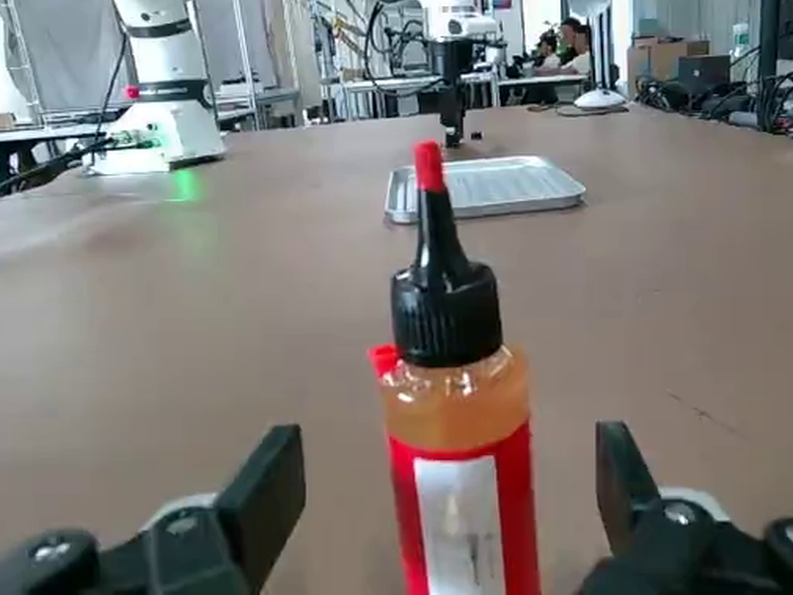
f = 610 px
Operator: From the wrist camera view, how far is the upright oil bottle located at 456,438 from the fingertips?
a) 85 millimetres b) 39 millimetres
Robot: b
